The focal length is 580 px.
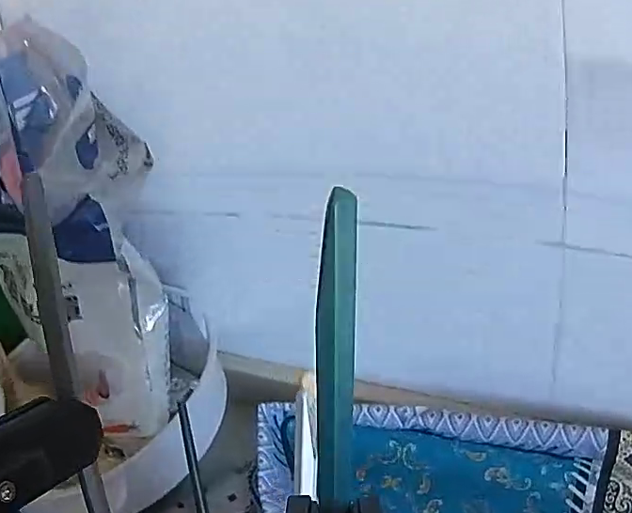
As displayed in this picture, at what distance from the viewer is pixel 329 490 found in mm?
110

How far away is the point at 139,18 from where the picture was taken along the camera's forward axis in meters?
0.298

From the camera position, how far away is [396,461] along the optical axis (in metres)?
0.378

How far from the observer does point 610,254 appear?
0.837 feet

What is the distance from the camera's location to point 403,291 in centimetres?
32.9

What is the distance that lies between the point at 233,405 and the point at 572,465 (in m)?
0.250

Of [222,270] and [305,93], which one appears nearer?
[305,93]

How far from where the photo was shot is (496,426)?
0.319 metres

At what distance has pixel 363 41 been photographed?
0.256 m

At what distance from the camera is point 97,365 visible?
29.0cm

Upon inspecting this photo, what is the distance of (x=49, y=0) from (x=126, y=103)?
8.9cm

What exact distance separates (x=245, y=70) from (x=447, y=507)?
288 mm

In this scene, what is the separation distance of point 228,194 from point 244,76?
3.13 inches

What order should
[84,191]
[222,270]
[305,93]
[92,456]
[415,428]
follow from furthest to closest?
[222,270]
[415,428]
[305,93]
[84,191]
[92,456]

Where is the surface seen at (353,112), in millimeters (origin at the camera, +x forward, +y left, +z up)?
(280, -18, 72)

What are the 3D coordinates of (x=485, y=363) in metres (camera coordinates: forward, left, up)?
(0.330, -0.101, -0.061)

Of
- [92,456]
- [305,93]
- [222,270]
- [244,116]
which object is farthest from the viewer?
[222,270]

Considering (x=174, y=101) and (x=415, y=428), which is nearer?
(x=174, y=101)

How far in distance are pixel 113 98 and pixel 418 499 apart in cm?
32.3

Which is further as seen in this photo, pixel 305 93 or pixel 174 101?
pixel 174 101

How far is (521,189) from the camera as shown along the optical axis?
261 millimetres

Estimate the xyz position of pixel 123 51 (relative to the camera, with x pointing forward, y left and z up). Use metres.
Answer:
(0.316, 0.111, 0.125)

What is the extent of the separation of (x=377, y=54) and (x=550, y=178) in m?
0.097
